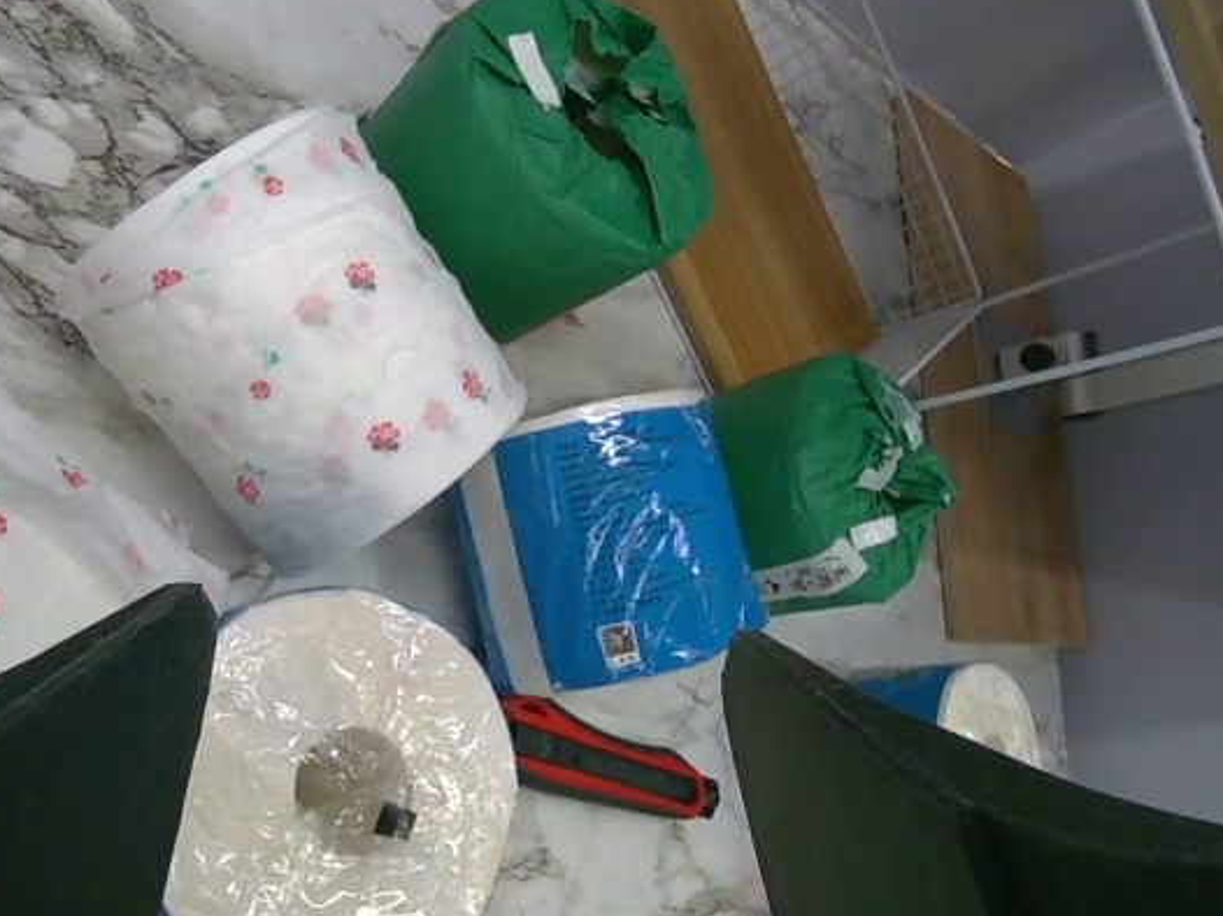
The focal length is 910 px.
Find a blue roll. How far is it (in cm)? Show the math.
Position in the image: (601, 540)
Endpoints: (575, 410), (635, 678)
Span in pixels = sqrt((635 - 575)**2 + (678 - 410)**2) = 275 px
Physical span ~ 9.8 cm
Depth = focal length * physical span / span in pixels = 910 * 9.8 / 275 = 32.4 cm
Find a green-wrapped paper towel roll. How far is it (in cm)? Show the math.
Position in the image: (840, 487)
Endpoints: (804, 362), (875, 601)
Span in pixels = sqrt((875 - 804)**2 + (601 - 362)**2) = 249 px
Physical span ~ 10.7 cm
Depth = focal length * physical span / span in pixels = 910 * 10.7 / 249 = 39.1 cm
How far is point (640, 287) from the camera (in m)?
0.506
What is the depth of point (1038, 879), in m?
0.063
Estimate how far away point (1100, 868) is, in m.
0.056
